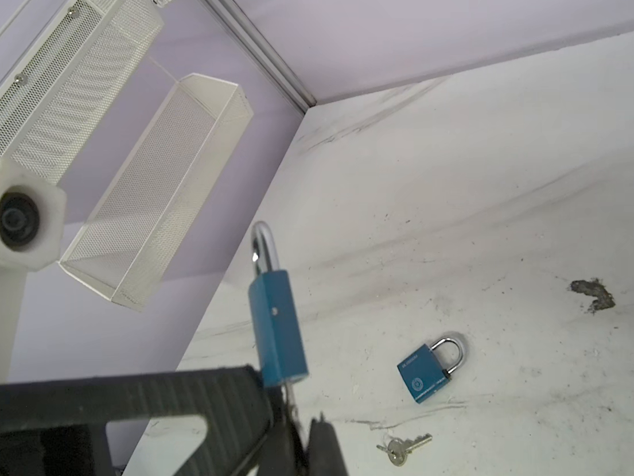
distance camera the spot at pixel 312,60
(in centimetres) 71.1 cm
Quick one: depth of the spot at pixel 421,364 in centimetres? 36.6 cm
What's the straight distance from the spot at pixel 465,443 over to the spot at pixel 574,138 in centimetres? 28.9 cm
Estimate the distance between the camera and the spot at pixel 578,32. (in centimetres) 45.5 cm
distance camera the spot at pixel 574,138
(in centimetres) 39.2 cm
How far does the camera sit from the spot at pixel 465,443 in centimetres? 32.6 cm
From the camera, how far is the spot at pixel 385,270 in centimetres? 46.2 cm
